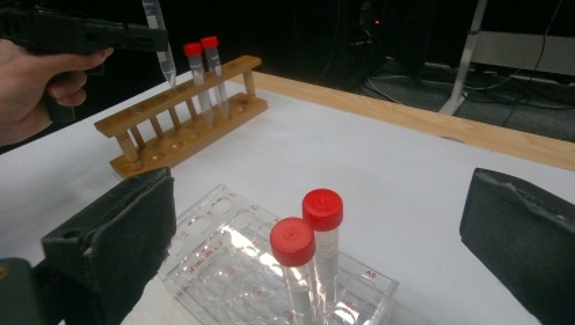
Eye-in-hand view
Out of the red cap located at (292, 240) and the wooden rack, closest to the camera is the red cap.
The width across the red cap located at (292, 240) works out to 1.9 cm.
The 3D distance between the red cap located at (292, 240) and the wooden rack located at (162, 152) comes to 31.9 cm.
